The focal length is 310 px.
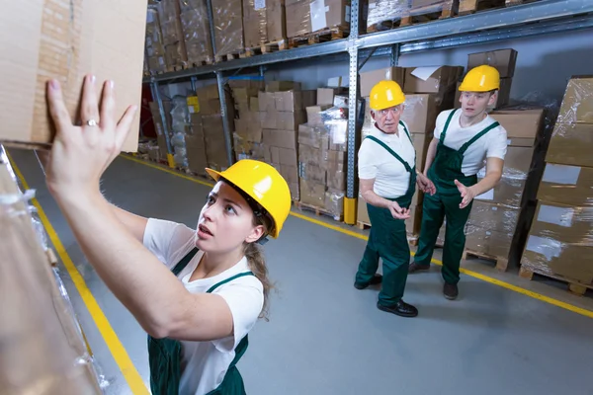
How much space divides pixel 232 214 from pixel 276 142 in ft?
14.4

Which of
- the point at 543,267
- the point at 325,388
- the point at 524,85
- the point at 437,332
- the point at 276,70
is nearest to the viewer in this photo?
the point at 325,388

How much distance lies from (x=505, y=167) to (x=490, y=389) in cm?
215

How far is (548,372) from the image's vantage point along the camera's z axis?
88.6 inches

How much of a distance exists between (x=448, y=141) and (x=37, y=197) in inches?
311

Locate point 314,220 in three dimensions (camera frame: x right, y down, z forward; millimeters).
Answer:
(296, 376, 4969)

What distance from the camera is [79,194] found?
0.54 metres

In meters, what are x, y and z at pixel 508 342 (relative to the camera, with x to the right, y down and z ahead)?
(1.74, 1.19, 2.52)

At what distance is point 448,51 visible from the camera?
4.18 meters

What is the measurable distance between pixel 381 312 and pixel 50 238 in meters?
4.90

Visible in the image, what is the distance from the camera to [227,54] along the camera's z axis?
217 inches

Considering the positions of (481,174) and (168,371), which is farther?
(481,174)

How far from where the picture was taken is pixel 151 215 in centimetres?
540

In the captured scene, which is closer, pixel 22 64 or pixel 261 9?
pixel 22 64

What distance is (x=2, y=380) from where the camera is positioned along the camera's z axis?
0.37 metres

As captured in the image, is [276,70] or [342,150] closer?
[342,150]

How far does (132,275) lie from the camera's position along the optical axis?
0.57m

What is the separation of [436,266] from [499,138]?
166 cm

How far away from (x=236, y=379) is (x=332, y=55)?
5.36 metres

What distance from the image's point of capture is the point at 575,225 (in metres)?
2.87

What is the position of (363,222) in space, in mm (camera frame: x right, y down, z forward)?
(973, 368, 4477)

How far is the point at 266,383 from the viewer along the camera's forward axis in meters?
2.27

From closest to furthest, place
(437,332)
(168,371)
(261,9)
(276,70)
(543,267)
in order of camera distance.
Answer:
(168,371)
(437,332)
(543,267)
(261,9)
(276,70)
